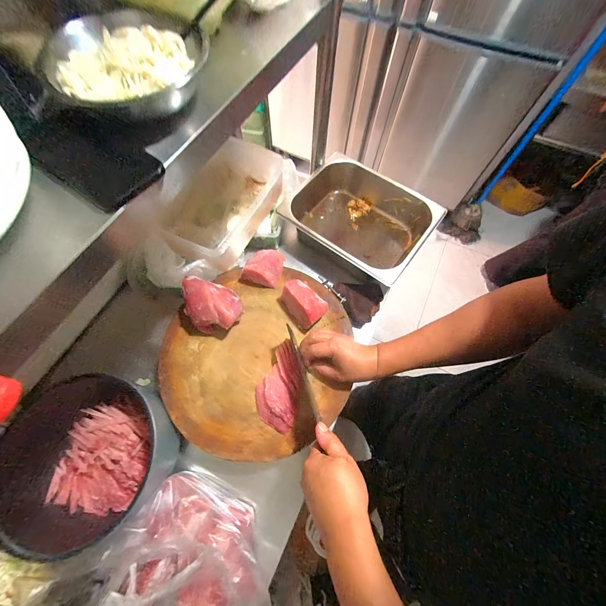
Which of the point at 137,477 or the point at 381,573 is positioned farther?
the point at 137,477

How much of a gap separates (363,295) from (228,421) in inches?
15.41

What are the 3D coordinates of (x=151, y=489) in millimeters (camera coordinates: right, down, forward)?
(-255, 314, 451)

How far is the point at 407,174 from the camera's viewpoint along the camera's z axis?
1.979 metres

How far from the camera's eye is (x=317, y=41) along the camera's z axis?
460 millimetres

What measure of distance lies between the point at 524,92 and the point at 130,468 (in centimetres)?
181.6

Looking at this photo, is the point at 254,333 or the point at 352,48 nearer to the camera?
the point at 254,333

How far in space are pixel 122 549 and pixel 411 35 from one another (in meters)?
1.635

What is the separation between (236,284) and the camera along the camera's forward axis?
22.59 inches

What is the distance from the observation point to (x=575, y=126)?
1290 millimetres

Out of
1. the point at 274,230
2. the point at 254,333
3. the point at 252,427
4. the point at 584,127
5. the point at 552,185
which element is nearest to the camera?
the point at 252,427

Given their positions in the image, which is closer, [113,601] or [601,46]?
[113,601]

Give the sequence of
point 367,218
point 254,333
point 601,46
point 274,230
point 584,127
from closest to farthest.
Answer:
point 254,333, point 274,230, point 367,218, point 601,46, point 584,127

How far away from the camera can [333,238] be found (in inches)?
28.00

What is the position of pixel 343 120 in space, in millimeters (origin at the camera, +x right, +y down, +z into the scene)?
(238, -1074, 1579)

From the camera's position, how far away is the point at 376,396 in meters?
0.447

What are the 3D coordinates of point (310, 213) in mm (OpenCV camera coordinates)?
(20, -244, 729)

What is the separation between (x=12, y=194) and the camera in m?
0.224

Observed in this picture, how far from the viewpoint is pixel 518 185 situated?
158.6 cm

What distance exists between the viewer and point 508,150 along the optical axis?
4.578 ft

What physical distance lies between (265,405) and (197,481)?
0.182 meters

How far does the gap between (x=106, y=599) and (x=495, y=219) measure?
7.359 ft

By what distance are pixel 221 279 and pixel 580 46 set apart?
157.1 cm
